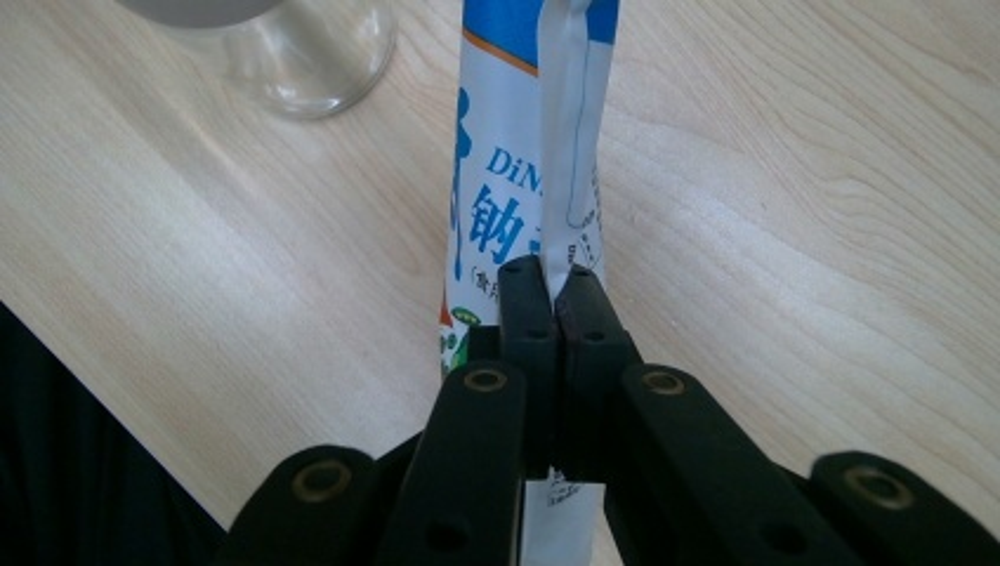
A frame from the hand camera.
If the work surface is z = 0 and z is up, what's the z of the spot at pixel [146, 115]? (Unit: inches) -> About 0 inches.
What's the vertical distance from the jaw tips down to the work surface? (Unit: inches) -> About 4 inches.
